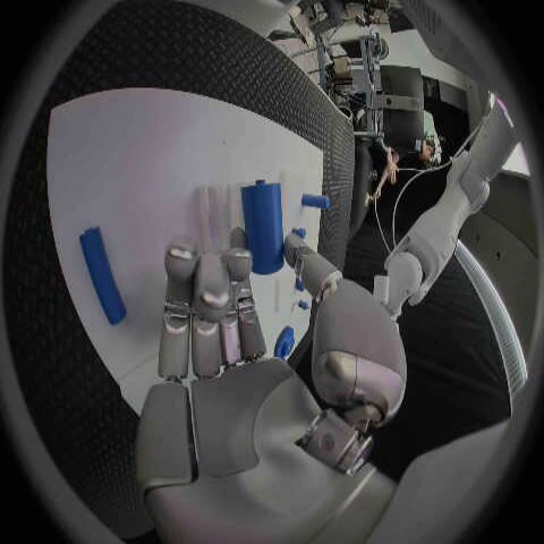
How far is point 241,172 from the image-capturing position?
0.140 meters

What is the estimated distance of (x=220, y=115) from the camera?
106 millimetres

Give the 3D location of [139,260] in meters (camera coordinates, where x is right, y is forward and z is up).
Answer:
(-0.091, 0.087, 0.006)

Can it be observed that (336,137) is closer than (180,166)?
No

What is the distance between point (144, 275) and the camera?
0.301 ft

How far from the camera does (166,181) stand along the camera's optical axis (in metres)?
0.090

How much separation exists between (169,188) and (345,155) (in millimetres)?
519

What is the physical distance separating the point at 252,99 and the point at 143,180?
5.15 inches

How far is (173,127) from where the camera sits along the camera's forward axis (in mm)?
82

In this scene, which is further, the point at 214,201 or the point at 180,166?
the point at 214,201

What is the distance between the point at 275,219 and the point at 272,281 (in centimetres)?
11.1

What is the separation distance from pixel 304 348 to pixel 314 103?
0.518 metres

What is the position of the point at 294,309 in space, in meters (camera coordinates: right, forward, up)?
(0.055, 0.312, -0.064)

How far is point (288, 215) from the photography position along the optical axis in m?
0.215

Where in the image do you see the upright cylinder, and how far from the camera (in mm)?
(264, 226), 121 mm

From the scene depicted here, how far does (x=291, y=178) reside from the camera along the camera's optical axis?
0.205 m

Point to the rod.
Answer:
[102,273]

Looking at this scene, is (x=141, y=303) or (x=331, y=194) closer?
(x=141, y=303)

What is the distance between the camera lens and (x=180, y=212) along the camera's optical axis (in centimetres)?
10.5
